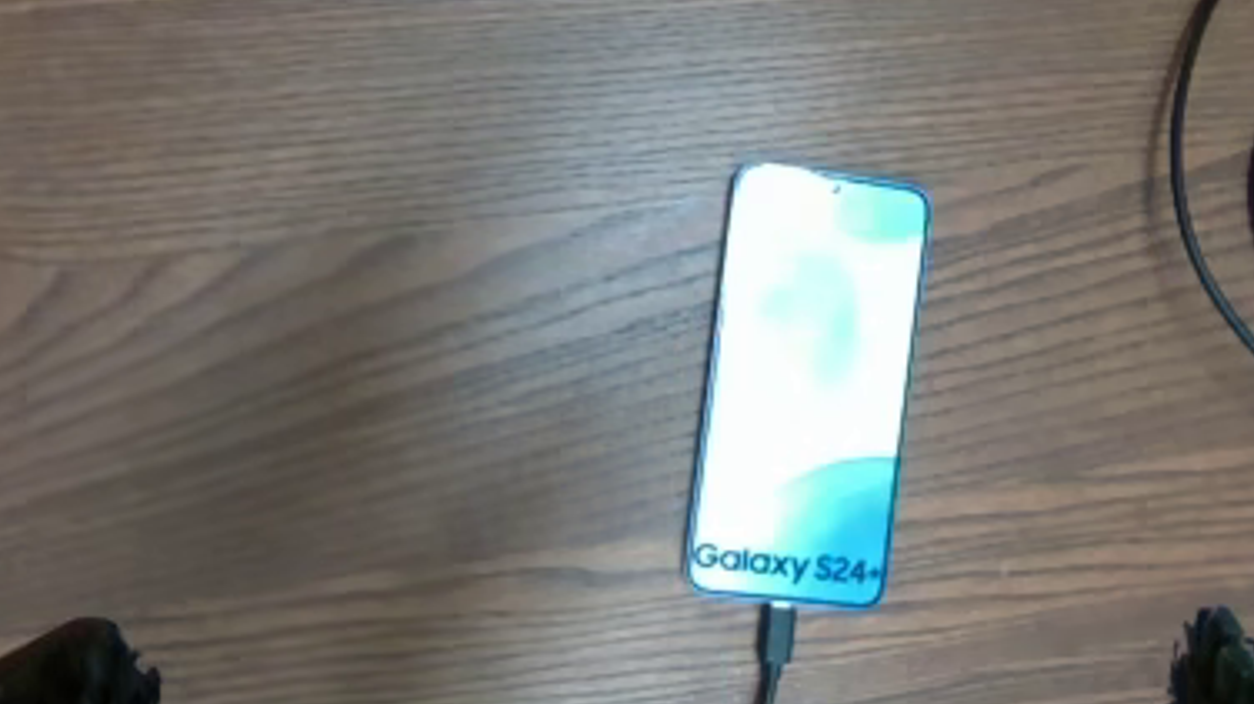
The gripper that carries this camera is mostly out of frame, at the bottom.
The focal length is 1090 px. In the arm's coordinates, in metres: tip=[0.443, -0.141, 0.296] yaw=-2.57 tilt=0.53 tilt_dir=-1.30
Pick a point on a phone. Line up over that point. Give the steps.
Phone: at (825, 231)
Going straight down, the gripper lands at: (525, 430)
Gap right in the image ≈ 0.108 m
Gap up in the image ≈ 0.074 m
Image right, in the arm's axes = (cos(yaw), sin(yaw)) = (cos(-2.57), sin(-2.57)) = (-0.841, -0.541)
Image up, in the arm's axes = (-sin(yaw), cos(yaw)) = (0.541, -0.841)
Move = gap right × image right + gap up × image up = 0.108 × (-0.841, -0.541) + 0.074 × (0.541, -0.841) = (-0.051, -0.121) m
New position = tip + move = (0.443, -0.141) + (-0.051, -0.121) = (0.392, -0.262) m
Length of the move = √((-0.051)² + (-0.121)²) = 0.131 m
Lined up to begin with (within 0.02 m)? 0.131 ≥ 0.02, so no
